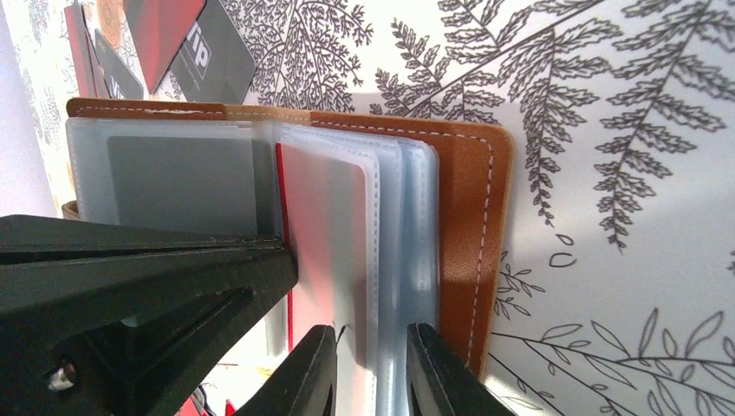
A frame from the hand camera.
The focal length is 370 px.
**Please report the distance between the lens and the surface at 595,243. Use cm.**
6.8

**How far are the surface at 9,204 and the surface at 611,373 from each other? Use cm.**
78.5

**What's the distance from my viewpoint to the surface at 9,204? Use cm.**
57.1

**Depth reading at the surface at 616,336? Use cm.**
6.9

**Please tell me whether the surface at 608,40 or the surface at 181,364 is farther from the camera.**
surface at 181,364

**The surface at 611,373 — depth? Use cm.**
7.1

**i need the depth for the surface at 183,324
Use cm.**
12.1

